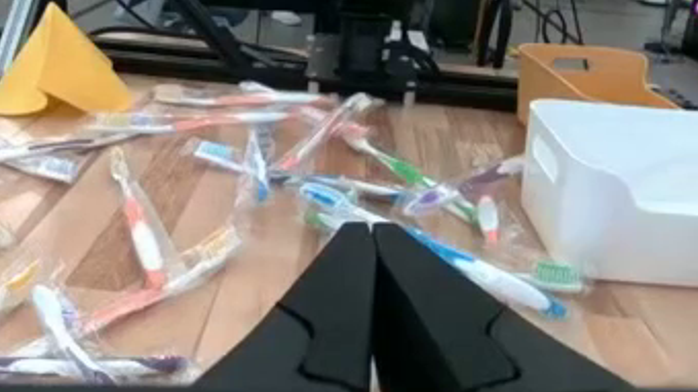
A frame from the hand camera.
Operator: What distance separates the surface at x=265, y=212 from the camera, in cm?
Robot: 48.6 cm
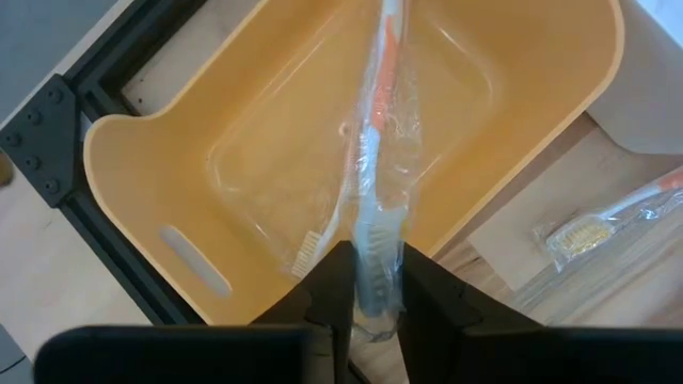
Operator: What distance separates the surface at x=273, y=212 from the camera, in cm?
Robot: 22.0 cm
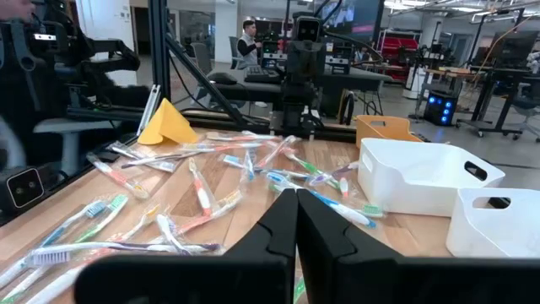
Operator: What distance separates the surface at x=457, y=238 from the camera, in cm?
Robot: 33.8 cm
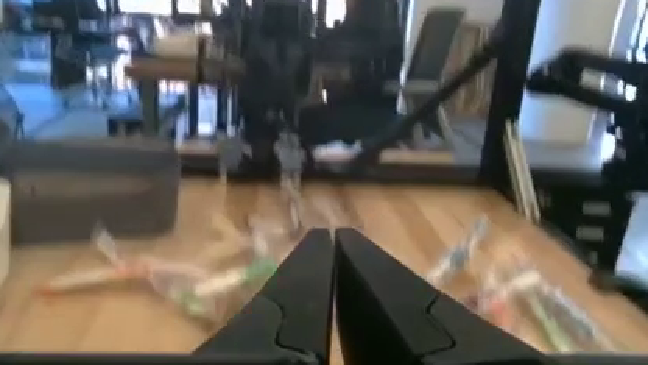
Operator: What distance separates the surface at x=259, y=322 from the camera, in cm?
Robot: 6.5 cm
